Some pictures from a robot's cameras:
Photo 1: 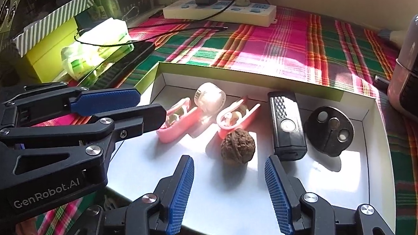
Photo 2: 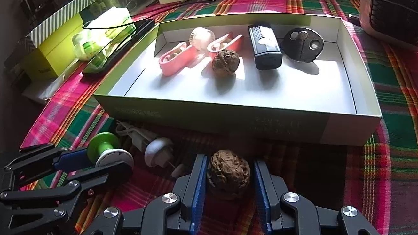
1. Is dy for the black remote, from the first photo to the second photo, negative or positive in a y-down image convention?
negative
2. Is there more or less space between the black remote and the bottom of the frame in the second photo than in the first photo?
more
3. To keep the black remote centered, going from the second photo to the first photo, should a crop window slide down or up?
down
